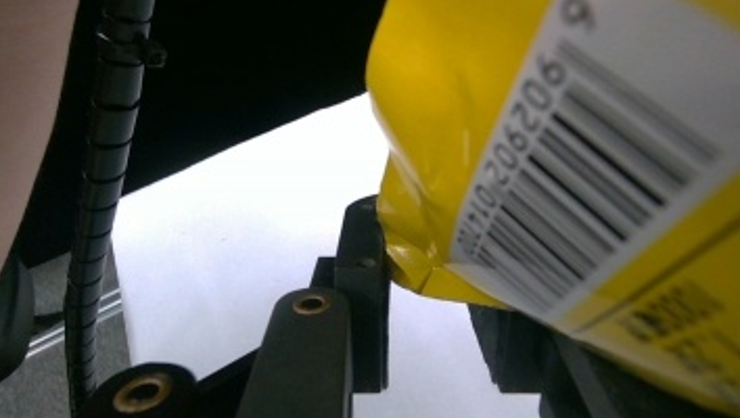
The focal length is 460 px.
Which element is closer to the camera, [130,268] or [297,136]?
[130,268]

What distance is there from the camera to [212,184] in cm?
34.3

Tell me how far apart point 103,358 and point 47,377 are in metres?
0.133

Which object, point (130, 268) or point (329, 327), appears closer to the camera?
point (329, 327)

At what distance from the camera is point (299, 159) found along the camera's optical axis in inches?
13.52

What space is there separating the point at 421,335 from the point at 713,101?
201 mm

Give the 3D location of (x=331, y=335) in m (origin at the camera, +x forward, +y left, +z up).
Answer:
(0.068, 0.006, -0.019)

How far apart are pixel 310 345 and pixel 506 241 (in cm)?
3.1

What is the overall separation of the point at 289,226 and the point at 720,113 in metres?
0.272

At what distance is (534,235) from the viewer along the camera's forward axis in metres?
0.060

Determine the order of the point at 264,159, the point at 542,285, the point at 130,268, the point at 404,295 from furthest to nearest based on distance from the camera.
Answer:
the point at 264,159, the point at 130,268, the point at 404,295, the point at 542,285

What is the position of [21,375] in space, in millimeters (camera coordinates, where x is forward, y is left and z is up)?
(1105, 823, -394)

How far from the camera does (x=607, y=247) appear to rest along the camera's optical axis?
0.194 ft

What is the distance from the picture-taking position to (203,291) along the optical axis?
0.905ft

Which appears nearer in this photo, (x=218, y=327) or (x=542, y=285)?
(x=542, y=285)

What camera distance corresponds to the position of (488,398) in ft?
0.660

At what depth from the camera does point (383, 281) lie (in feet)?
0.276

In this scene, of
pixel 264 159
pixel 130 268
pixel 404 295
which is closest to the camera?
pixel 404 295

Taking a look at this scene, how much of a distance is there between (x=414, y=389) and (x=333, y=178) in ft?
0.529

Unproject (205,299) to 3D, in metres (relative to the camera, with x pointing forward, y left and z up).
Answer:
(0.272, 0.096, -0.054)

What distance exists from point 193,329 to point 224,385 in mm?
211

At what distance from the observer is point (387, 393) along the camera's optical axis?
212 millimetres

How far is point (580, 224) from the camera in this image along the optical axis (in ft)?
0.199
